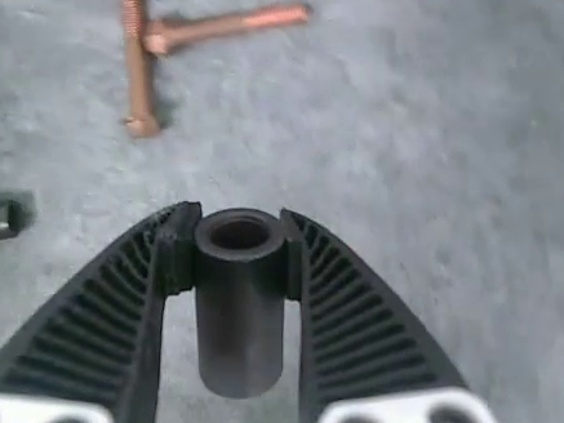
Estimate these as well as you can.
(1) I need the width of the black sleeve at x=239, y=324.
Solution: roughly 1.9 cm
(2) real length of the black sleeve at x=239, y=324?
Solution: roughly 4.2 cm
